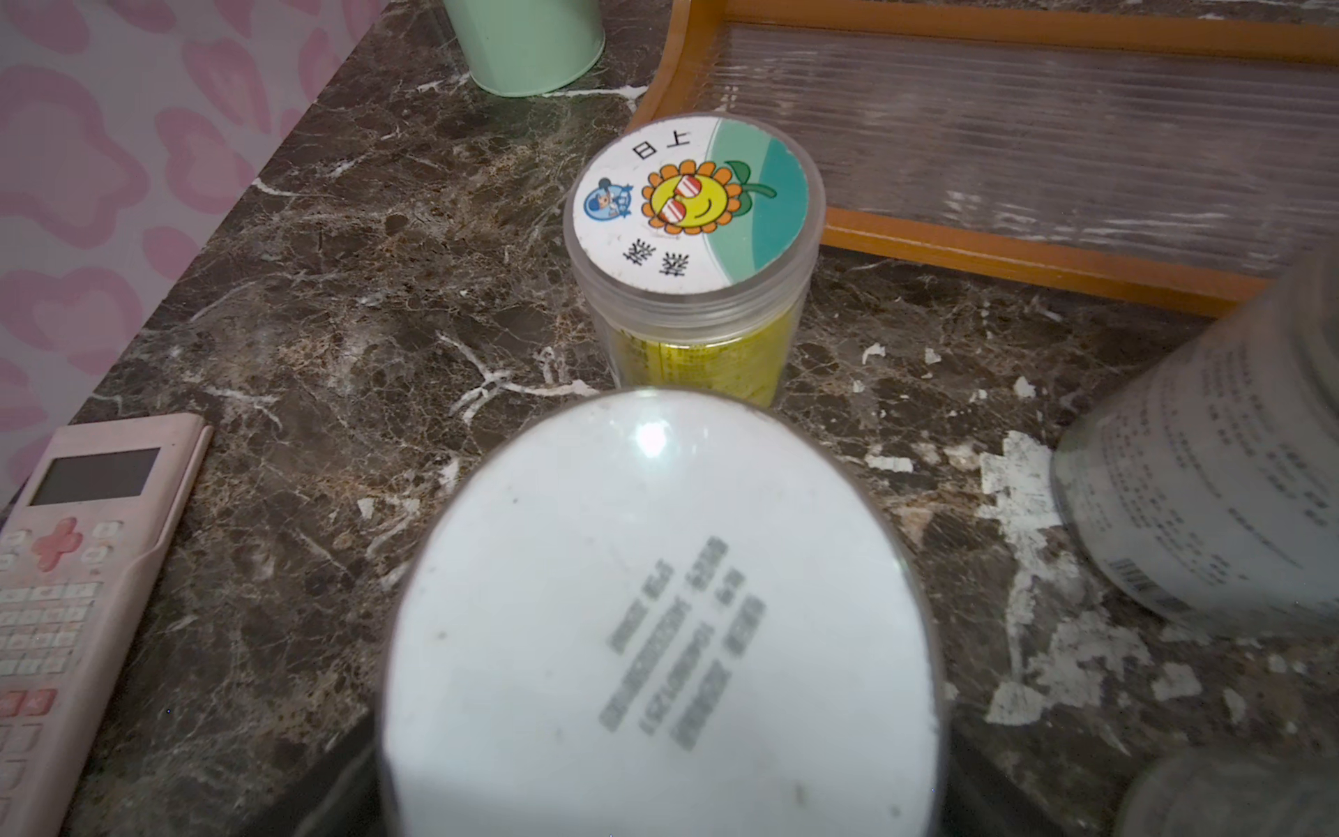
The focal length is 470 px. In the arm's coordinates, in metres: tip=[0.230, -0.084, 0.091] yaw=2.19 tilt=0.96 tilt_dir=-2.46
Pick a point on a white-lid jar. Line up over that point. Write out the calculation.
White-lid jar: at (652, 614)
Where the gripper would land: (655, 681)
Offset right in the picture ≈ 0.002 m
Offset up in the picture ≈ 0.008 m
Picture right, in the arm's axes = (cos(yaw), sin(yaw)) = (cos(2.19), sin(2.19)) = (-0.580, 0.814)
Picture up, in the arm's axes = (-sin(yaw), cos(yaw)) = (-0.814, -0.580)
Move = offset right * picture right + offset up * picture up = 0.002 * (-0.580, 0.814) + 0.008 * (-0.814, -0.580) = (-0.008, -0.003) m
Target = tip + move = (0.230, -0.084) + (-0.008, -0.003) = (0.222, -0.087) m
Length of the move = sqrt((-0.008)^2 + (-0.003)^2) = 0.009 m
Already lined up (within 0.02 m)? 0.009 < 0.02, so yes
